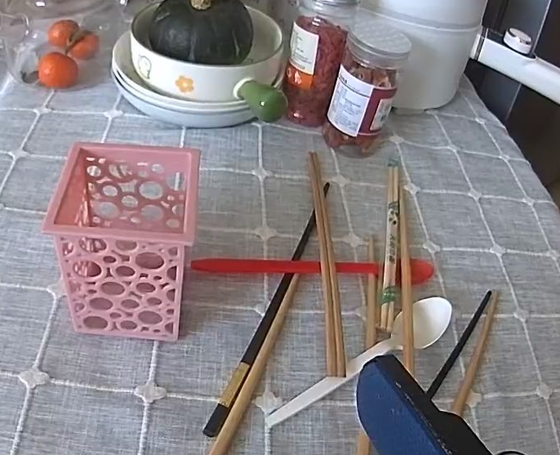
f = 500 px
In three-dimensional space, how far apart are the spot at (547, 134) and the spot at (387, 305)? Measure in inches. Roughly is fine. about 28 inches
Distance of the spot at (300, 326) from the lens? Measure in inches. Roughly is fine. about 13 inches
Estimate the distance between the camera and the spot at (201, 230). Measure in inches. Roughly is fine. about 15 inches
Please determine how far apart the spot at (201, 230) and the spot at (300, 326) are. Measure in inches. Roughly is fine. about 4 inches
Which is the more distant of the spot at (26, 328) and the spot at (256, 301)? the spot at (256, 301)
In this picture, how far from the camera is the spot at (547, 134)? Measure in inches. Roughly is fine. about 34 inches
